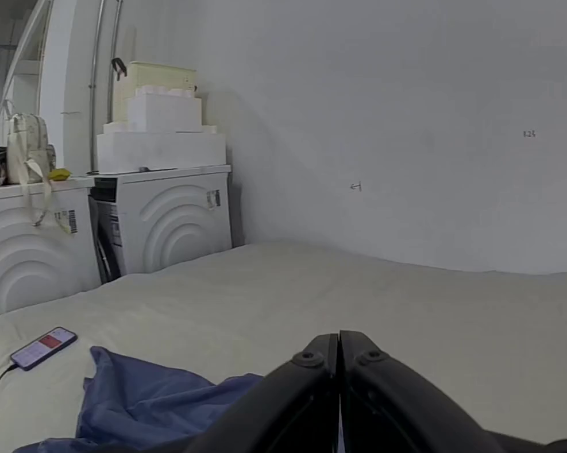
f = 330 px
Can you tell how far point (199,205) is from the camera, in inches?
Roughly 54.6 in
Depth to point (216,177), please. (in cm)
Roughly 145.5 cm
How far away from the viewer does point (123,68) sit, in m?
Roughly 1.336 m
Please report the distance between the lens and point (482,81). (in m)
Roughly 0.878 m
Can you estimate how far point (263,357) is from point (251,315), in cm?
Roughly 17.8 cm
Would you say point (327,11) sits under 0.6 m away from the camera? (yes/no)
No
